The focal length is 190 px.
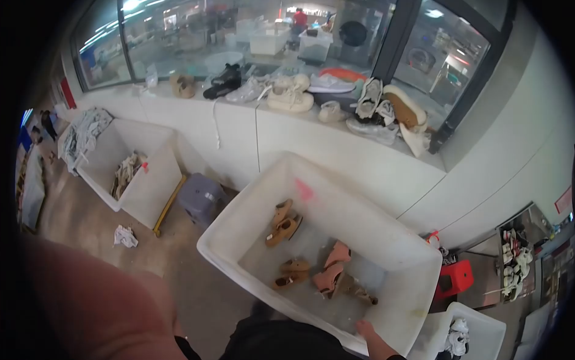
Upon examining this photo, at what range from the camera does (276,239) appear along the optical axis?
55.88 inches

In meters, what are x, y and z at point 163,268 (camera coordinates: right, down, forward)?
(-1.255, 0.848, 1.389)

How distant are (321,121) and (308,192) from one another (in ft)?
1.680

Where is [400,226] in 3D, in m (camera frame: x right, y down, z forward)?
(0.688, 0.280, 0.965)

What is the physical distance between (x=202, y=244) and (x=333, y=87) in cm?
104.1

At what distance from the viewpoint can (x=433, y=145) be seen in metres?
0.856

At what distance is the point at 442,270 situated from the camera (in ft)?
3.725

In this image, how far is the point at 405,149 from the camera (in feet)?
2.840

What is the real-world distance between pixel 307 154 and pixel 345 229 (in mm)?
555

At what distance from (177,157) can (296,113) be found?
1371 mm

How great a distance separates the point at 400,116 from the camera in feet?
2.481

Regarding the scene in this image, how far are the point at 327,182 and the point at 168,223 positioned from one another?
168.3 cm

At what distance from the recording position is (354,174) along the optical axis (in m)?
1.010

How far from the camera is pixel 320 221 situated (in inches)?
50.64

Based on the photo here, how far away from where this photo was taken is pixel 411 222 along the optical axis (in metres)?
1.385

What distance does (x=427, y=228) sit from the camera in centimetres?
142.0

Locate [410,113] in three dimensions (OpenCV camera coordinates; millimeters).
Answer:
(592, -333, 725)

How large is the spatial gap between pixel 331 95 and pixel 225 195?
1198 mm
